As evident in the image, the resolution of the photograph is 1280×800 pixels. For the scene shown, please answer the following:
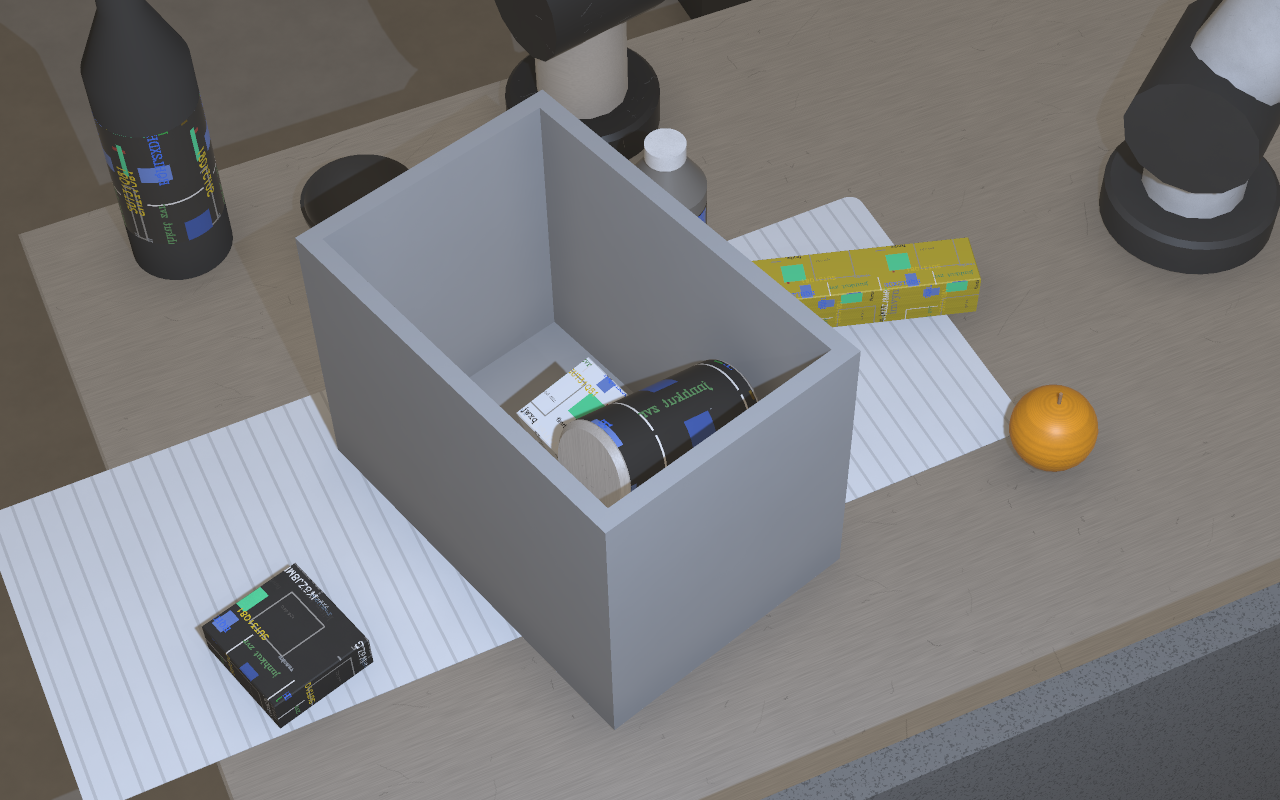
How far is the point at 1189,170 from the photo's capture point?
61.73 inches

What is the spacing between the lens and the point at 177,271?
5.381ft

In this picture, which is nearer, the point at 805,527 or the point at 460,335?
the point at 805,527

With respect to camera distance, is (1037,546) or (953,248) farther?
(953,248)

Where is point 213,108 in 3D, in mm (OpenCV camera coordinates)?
(-548, -374, 2820)

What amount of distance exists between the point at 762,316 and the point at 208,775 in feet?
3.592

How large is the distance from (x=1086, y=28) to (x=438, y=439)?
0.737 meters

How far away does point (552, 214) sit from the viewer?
1.515 meters

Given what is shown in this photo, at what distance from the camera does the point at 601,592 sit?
128.6cm

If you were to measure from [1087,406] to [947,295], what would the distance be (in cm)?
15.1

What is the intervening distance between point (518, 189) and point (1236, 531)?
0.540m

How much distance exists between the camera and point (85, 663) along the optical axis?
1.440 meters

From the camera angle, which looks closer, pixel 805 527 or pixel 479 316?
pixel 805 527

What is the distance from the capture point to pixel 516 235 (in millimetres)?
1513

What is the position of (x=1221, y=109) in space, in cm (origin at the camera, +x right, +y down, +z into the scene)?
(40.1, -20.0, 151.4)

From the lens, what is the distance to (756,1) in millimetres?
1831

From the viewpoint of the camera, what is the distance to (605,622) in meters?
1.308
